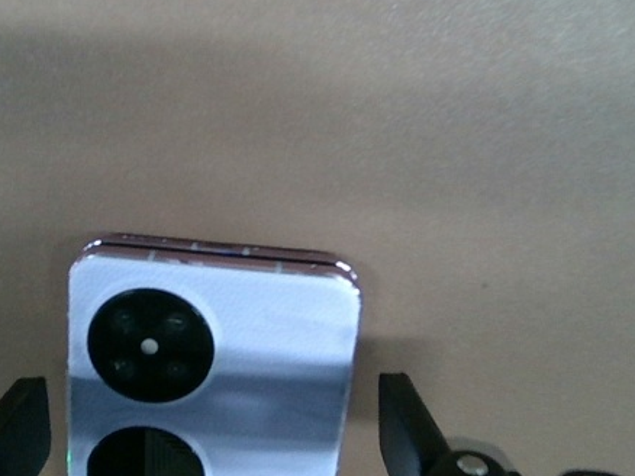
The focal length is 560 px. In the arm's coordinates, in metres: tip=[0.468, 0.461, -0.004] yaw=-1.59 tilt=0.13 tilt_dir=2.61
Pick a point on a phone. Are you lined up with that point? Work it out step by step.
Phone: at (213, 396)
Where the gripper would land: (214, 385)
Offset right in the image ≈ 0.003 m
Offset up in the image ≈ 0.011 m
Image right, in the arm's axes = (cos(yaw), sin(yaw)) = (cos(-1.59), sin(-1.59)) = (-0.019, -1.000)
Image up, in the arm's axes = (-sin(yaw), cos(yaw)) = (1.000, -0.019)
Move = offset right × image right + offset up × image up = 0.003 × (-0.019, -1.000) + 0.011 × (1.000, -0.019) = (0.011, -0.003) m
Goal = tip + move = (0.468, 0.461) + (0.011, -0.003) = (0.479, 0.458) m
Length of the move = √(0.011² + (-0.003)²) = 0.011 m
Lined up (within 0.02 m)? 0.011 < 0.02, so yes
